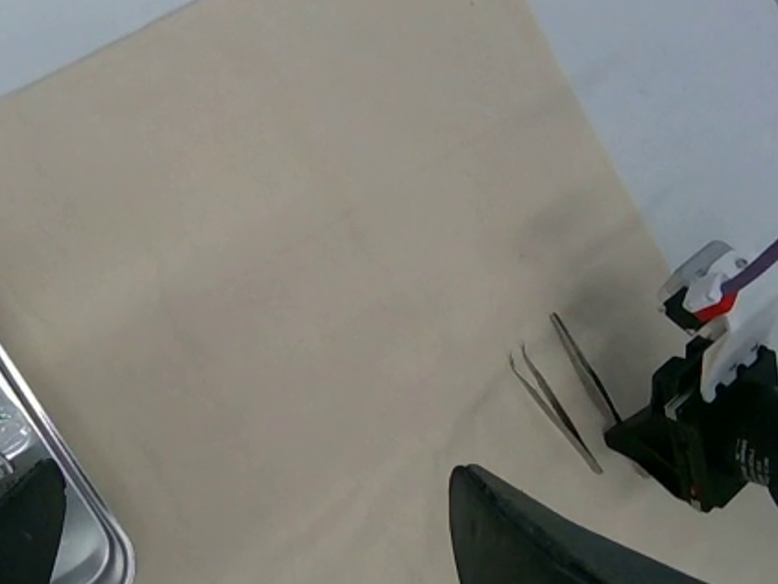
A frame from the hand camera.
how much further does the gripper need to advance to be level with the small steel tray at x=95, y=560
3.8 inches
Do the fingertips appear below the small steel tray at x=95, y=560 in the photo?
no
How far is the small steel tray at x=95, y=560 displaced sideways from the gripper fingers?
3.9 inches to the left
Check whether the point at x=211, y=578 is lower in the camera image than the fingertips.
yes
